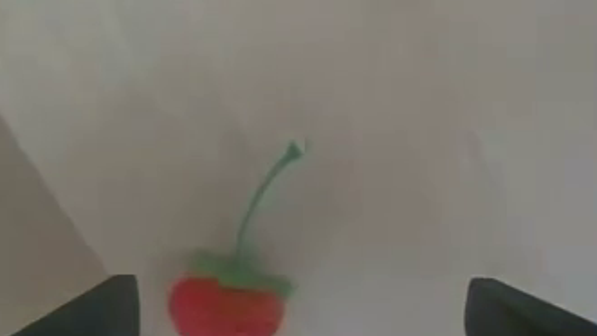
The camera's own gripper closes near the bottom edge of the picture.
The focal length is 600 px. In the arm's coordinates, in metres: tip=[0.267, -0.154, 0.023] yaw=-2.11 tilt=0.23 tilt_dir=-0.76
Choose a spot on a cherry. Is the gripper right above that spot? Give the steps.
Cherry: pixel (226, 315)
Going straight down, the gripper lands at: (283, 283)
Offset right in the image ≈ -0.013 m
Offset up in the image ≈ -0.007 m
Image right, in the arm's axes = (cos(yaw), sin(yaw)) = (cos(-2.11), sin(-2.11)) = (-0.513, -0.858)
Image up, in the arm's axes = (-sin(yaw), cos(yaw)) = (0.858, -0.513)
Move = offset right × image right + offset up × image up = -0.013 × (-0.513, -0.858) + (-0.007) × (0.858, -0.513) = (0.001, 0.015) m
Target = tip + move = (0.267, -0.154) + (0.001, 0.015) = (0.268, -0.139) m
Distance to move = √(0.001² + 0.015²) = 0.015 m
Lined up (within 0.02 m)? 0.015 < 0.02, so yes
